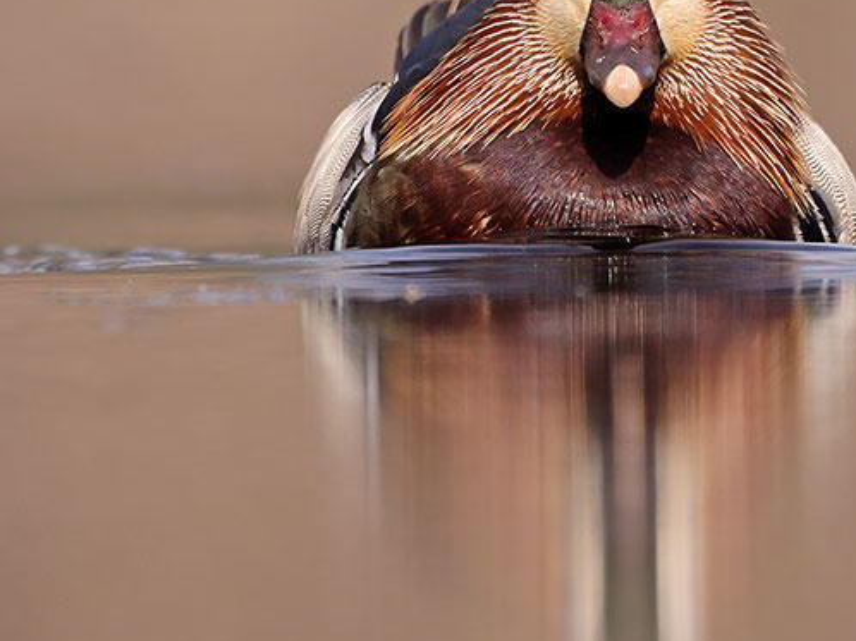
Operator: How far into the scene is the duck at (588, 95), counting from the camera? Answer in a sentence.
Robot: That's 110.5 centimeters.
